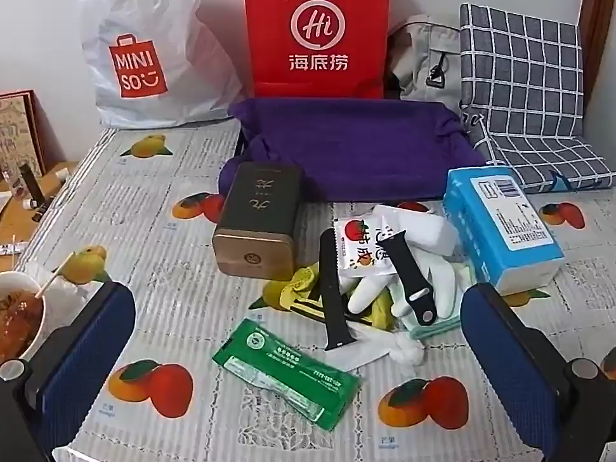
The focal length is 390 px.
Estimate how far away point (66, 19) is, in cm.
66.7
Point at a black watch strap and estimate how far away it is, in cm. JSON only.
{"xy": [409, 272], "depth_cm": 33.7}
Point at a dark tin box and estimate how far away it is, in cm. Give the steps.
Location: (258, 221)
Edges: (218, 217), (296, 223)
Apparent span = sqrt((296 - 218)^2 + (223 - 217)^2) = 78 px
Physical span: about 7.8 cm
Distance = focal length * physical span / apparent span = 390 * 7.8 / 78 = 39.0 cm
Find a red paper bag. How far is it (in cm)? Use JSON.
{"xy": [314, 19], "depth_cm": 57.7}
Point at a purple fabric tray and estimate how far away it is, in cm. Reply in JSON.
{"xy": [356, 139], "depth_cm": 60.1}
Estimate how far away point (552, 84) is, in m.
0.57
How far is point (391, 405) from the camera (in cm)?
28.8
